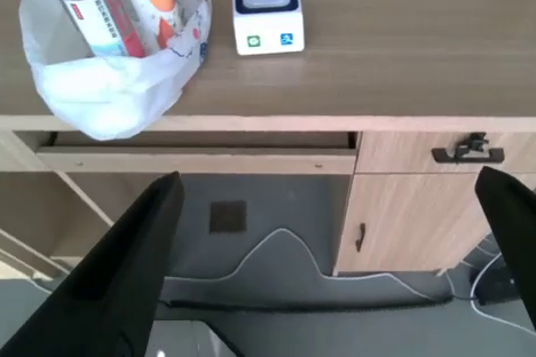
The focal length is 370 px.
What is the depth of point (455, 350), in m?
0.989
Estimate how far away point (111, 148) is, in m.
0.568
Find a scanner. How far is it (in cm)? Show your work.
Location: (268, 22)
Endpoints: (234, 26), (304, 26)
Span in pixels = 304 - 234 = 70 px
Physical span ≈ 9.4 cm
Depth = focal length × physical span / span in pixels = 370 × 9.4 / 70 = 49.7 cm
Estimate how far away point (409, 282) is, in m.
1.087
